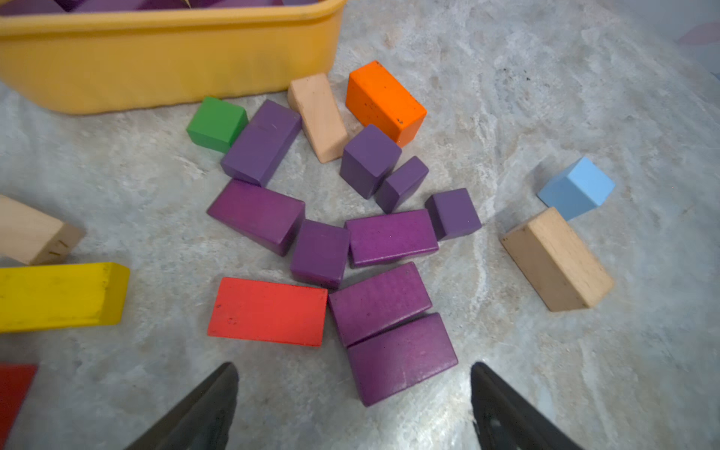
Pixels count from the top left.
Q: Passing an item from the spot of the orange block near <384, 101> to the spot of the green cube near <215, 123>, which image direction does it move: left or right?
A) left B) right
A: A
Q: Pushing the orange block near <384, 101> away from the flat red block near <268, 312>: right or left, camera view?
A) right B) left
A: A
Q: Which side edge of the frame is the green cube near <215, 123> farthest from: right or left?
A) left B) right
A: B
Q: Which of the tan wedge or the flat red block near <268, 312> has the larger y coordinate if y increases upward in the image?
A) the tan wedge B) the flat red block
A: A
Q: If this photo were turned upside down, which would then appear lower in it: the tan wedge or the flat red block near <268, 312>?
A) the flat red block B) the tan wedge
A: B
